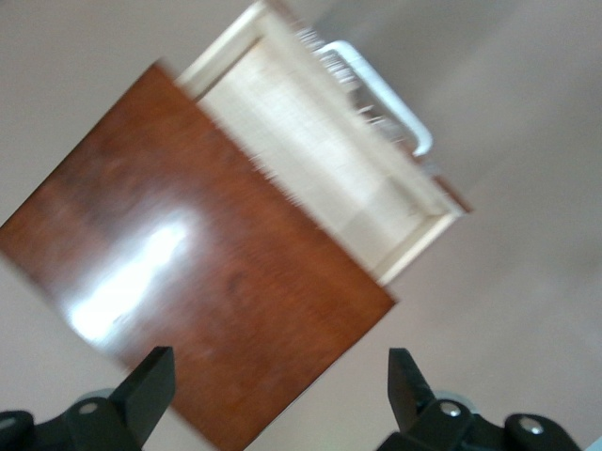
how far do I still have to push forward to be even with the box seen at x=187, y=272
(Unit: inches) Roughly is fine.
8 inches
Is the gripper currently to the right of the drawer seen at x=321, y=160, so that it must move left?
No
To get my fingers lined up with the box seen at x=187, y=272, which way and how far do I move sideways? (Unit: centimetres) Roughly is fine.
11 centimetres to the left
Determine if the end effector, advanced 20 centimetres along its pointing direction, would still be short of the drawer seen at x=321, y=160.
Yes
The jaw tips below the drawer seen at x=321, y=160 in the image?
Yes
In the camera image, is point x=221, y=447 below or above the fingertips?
Below
